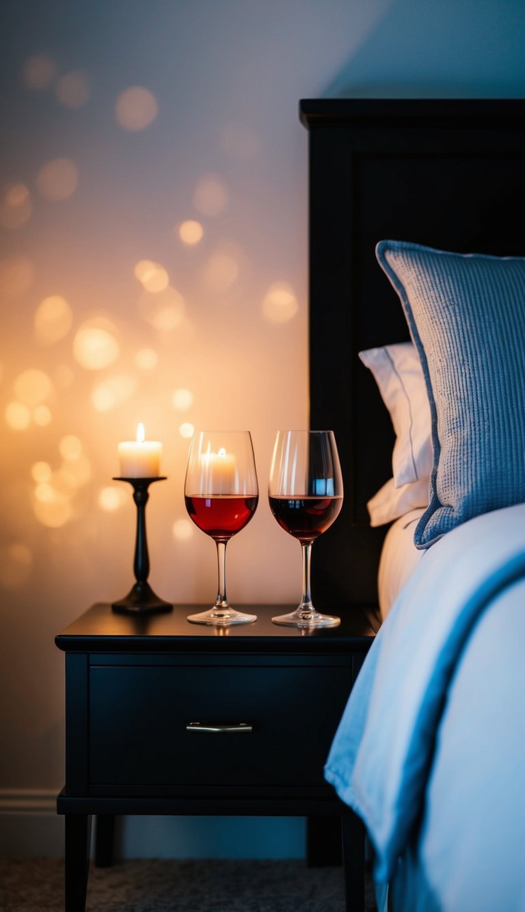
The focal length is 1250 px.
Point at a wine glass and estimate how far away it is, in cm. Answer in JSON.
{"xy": [305, 503], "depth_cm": 140.7}
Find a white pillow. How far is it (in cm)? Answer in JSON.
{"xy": [405, 410], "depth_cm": 152.5}
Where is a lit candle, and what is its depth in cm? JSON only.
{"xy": [139, 457], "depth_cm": 152.6}
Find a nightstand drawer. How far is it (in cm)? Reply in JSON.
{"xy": [213, 701], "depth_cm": 138.5}
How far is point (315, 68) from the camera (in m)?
1.657
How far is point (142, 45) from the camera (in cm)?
165.8
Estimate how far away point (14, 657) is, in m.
1.670
